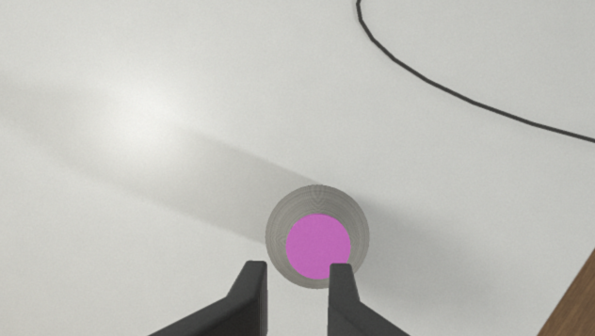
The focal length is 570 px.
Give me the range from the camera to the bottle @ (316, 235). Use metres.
approximately 0.261 m

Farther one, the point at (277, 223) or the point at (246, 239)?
the point at (246, 239)

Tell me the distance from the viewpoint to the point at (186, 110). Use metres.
approximately 0.427 m

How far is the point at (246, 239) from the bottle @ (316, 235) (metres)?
approximately 0.170 m

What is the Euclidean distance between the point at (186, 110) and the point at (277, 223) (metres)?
approximately 0.164 m

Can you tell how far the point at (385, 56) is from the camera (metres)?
approximately 0.424 m

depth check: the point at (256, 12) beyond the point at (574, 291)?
no

